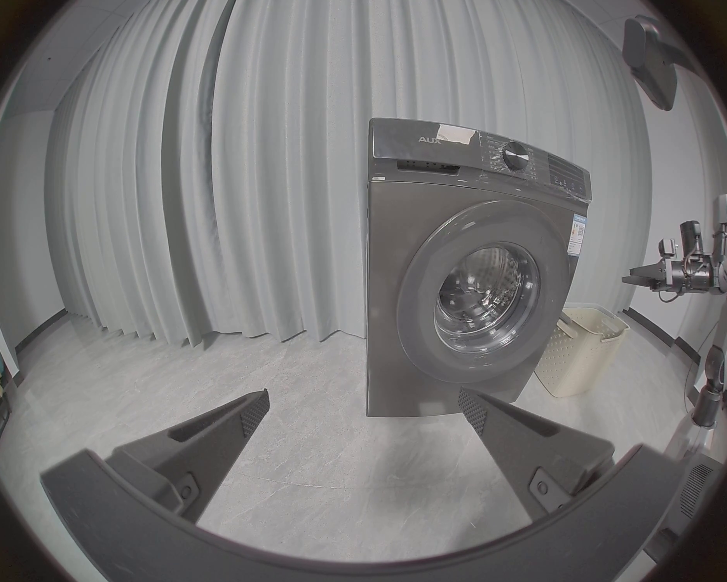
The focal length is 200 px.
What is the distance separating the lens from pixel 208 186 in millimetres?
712

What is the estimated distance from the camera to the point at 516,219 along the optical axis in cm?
36.9

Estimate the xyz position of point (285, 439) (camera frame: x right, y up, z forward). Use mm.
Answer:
(-261, -500, 556)

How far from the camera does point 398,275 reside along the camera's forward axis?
0.424 metres

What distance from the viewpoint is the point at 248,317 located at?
99.6cm

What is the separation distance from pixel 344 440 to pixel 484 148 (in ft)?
2.852

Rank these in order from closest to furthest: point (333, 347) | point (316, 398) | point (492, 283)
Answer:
point (492, 283), point (316, 398), point (333, 347)

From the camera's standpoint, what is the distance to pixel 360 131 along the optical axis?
0.668 meters

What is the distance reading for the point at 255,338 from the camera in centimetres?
105.7

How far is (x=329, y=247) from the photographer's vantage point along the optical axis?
0.914 meters

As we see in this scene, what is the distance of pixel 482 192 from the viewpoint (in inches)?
13.59

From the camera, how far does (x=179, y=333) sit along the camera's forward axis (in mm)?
855

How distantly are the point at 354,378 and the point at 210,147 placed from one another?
1242 mm

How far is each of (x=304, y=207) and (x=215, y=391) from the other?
0.883 metres

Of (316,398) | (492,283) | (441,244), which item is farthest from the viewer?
(316,398)

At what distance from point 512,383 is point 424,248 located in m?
0.612

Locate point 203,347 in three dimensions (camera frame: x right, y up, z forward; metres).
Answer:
(-0.916, -0.327, 0.940)

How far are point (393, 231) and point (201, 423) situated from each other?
0.392 metres

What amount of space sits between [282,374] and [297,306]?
364mm

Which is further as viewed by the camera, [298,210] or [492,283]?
[298,210]

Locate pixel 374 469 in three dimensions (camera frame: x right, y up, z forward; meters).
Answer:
(0.035, -0.531, 0.479)

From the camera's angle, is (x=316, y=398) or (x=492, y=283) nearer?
(x=492, y=283)

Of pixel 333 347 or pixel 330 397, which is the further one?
pixel 333 347
